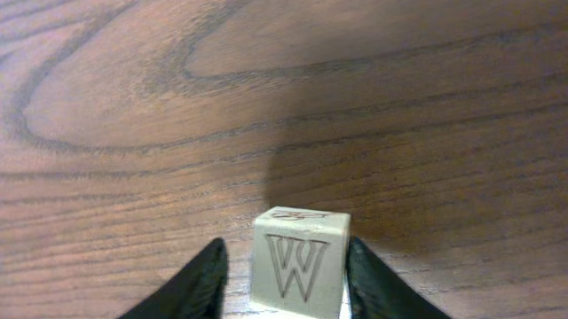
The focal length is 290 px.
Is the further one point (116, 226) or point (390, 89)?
point (116, 226)

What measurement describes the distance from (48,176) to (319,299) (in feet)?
0.538

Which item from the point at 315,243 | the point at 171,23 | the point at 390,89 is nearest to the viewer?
the point at 315,243

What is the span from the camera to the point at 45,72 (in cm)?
16.2

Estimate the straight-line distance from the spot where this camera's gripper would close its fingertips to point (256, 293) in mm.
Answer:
13

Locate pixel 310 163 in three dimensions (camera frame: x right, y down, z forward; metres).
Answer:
(0.012, 0.002, 0.123)

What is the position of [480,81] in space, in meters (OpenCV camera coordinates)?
(0.074, -0.028, 0.106)

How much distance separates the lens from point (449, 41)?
0.109 m

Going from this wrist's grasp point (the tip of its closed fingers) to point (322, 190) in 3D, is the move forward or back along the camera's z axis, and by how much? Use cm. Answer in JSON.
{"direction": "forward", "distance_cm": 2.6}

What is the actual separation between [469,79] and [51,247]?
0.222m

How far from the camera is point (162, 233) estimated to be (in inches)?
5.56

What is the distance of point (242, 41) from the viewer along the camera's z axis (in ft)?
0.429

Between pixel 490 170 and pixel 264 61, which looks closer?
pixel 490 170

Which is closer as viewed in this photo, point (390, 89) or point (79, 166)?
point (390, 89)

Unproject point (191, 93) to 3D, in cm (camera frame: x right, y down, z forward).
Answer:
(-4.3, -3.1, 13.8)

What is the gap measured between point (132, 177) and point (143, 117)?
0.031m

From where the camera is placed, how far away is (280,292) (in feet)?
0.307

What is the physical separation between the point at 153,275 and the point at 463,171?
0.147m

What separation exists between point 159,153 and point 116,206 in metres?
0.038

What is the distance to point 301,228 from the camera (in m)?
0.093

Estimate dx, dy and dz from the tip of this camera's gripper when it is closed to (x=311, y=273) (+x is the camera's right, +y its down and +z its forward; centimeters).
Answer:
(1.0, 0.1, -0.4)

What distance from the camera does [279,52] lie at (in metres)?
0.126

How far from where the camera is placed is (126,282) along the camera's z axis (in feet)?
0.481

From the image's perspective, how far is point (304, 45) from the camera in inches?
4.86

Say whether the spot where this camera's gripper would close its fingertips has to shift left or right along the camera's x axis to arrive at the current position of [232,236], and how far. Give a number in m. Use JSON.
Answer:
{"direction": "left", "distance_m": 0.022}

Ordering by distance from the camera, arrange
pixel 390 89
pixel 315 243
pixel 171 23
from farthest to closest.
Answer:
pixel 171 23 > pixel 390 89 > pixel 315 243

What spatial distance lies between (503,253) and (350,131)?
2.81 inches
